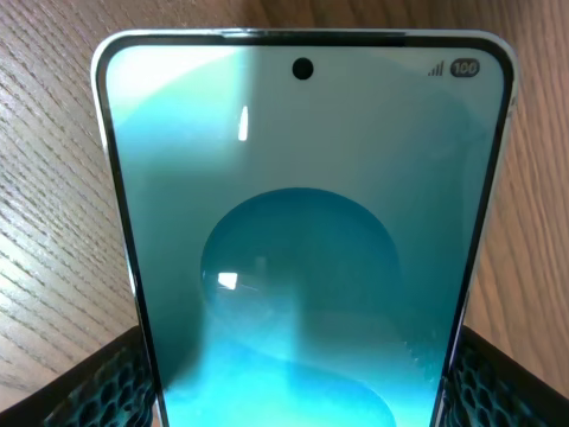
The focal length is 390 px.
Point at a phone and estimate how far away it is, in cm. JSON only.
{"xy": [305, 142], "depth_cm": 6.8}
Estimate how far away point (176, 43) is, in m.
0.062
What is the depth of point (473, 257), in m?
0.076
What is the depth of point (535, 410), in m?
0.064
